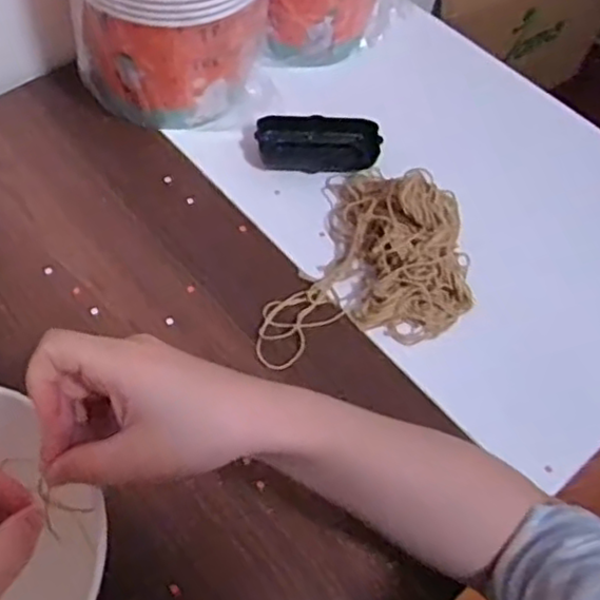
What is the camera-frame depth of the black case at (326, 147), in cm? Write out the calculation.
Edges: (256, 142), (382, 142)
Actual span across the line of sight ≈ 11.5 cm
Apparent span = 382 - 256 = 126 px
Focal length ≈ 700 px
Distance = focal length × actual span / apparent span = 700 × 11.5 / 126 = 63.9 cm
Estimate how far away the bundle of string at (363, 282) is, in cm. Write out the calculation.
Edges: (264, 305), (473, 304)
Actual span across the line of sight ≈ 16.3 cm
Apparent span = √((473 - 264)² + (305 - 304)²) = 209 px
Distance = focal length × actual span / apparent span = 700 × 16.3 / 209 = 54.6 cm
